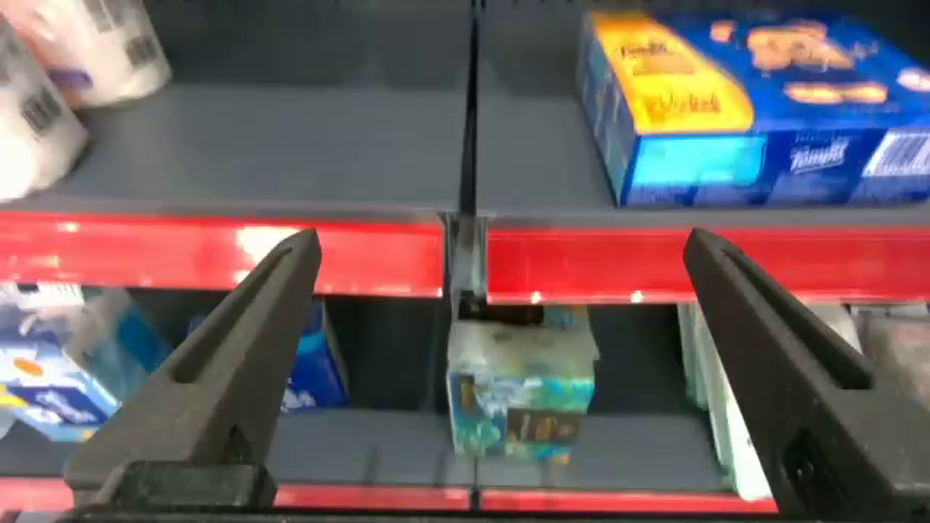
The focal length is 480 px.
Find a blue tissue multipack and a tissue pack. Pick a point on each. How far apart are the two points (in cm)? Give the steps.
Blue tissue multipack: pixel (82, 346), depth: about 47.7 cm
Tissue pack: pixel (520, 368), depth: about 43.2 cm
Gap across the image: about 43.4 cm
Depth gap = 47.7 - 43.2 = 4.5 cm
Distance = sqrt(gap across the image^2 + depth gap^2) = sqrt(43.4^2 + 4.5^2) = 43.6 cm
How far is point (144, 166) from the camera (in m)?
0.282
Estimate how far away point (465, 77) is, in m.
0.362
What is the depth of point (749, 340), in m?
0.095
